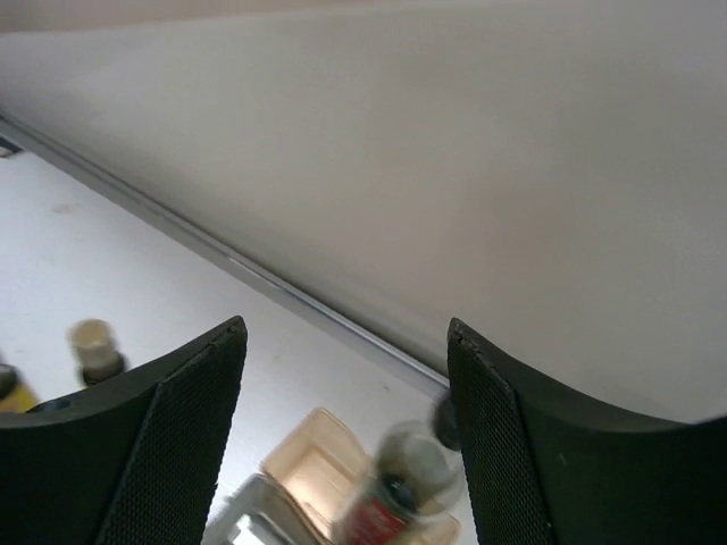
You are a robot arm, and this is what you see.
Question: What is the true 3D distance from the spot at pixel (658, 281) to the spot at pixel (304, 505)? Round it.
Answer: I'd say 38 cm.

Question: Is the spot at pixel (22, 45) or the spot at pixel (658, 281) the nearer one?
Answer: The spot at pixel (658, 281) sits closer.

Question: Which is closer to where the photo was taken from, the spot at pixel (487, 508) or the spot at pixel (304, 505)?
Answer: Going with the spot at pixel (487, 508).

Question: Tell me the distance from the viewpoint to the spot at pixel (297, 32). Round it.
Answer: Close to 42 cm.

